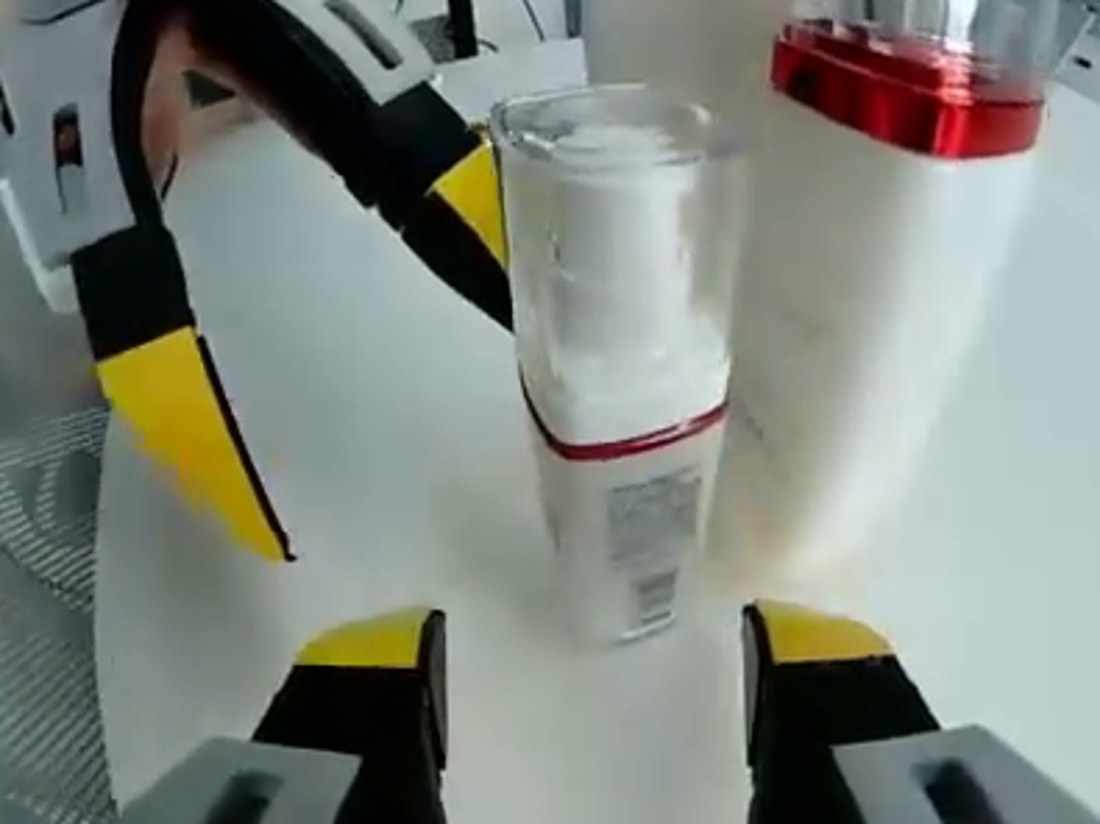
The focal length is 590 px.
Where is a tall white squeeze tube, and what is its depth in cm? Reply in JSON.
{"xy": [622, 179], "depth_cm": 5.5}
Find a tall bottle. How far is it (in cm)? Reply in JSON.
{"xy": [895, 123], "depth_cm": 6.4}
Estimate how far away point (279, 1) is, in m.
0.103
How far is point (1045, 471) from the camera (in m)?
0.157
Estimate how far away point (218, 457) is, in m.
0.087
